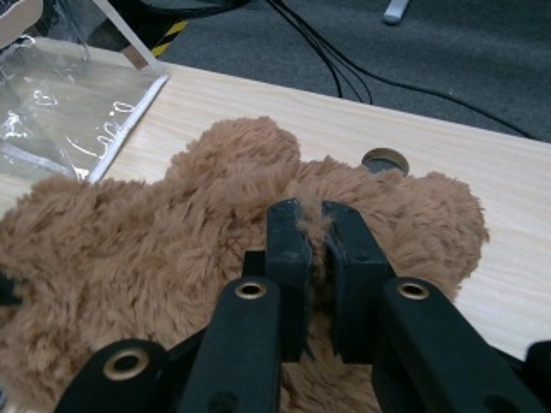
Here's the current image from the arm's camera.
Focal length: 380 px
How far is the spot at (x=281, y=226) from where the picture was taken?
9.9 centimeters
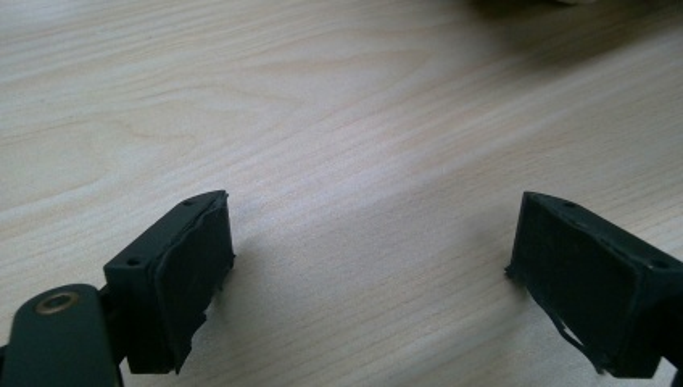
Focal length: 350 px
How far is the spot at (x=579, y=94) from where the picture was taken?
13.3 centimeters
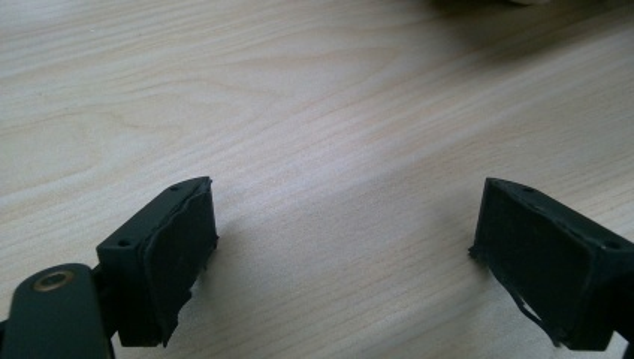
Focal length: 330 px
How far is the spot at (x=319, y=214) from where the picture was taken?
10.9 centimeters
